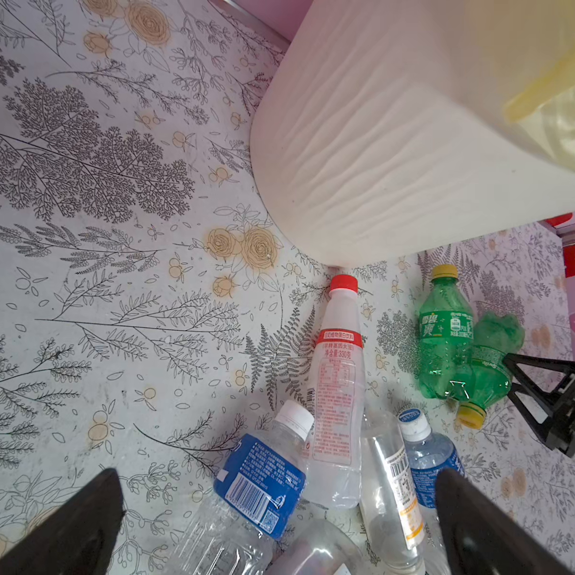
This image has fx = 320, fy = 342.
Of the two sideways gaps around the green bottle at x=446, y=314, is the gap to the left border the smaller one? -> no
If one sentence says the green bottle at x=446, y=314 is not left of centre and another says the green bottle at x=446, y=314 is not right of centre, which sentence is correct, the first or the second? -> the first
